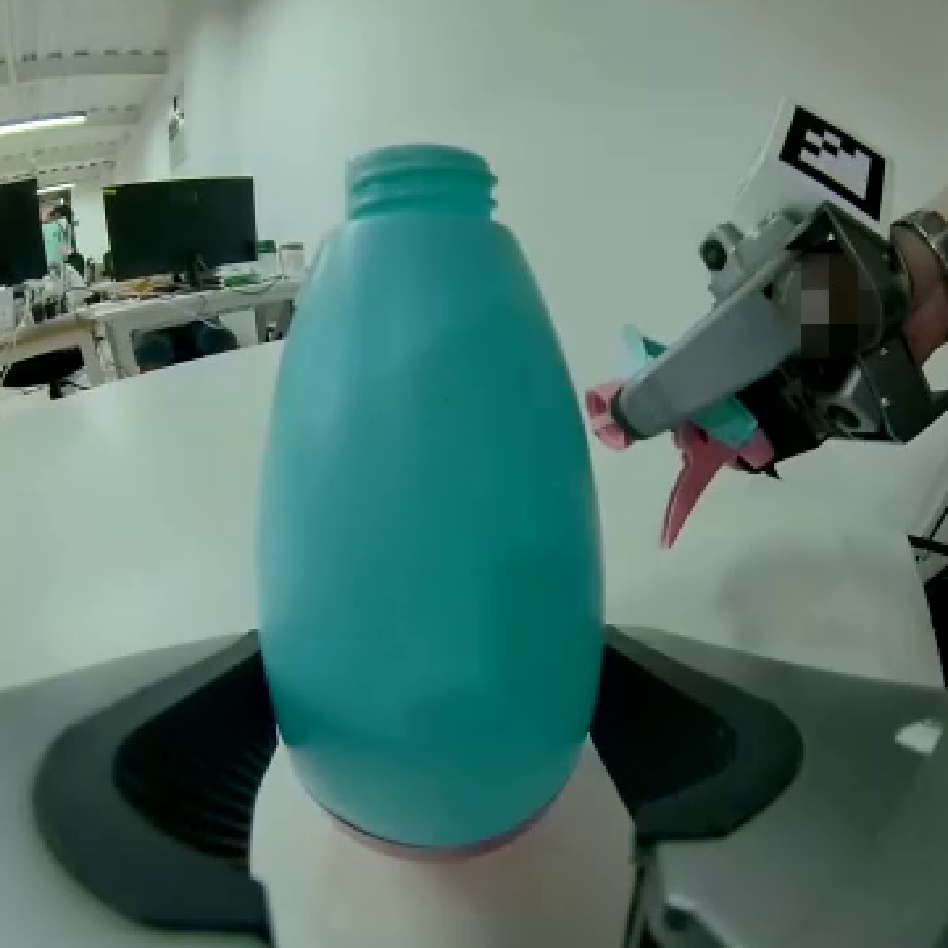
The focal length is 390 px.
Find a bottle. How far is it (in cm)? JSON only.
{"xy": [427, 551], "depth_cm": 5.4}
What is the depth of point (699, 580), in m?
0.190
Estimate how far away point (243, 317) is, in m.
2.028
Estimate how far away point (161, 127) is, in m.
2.709
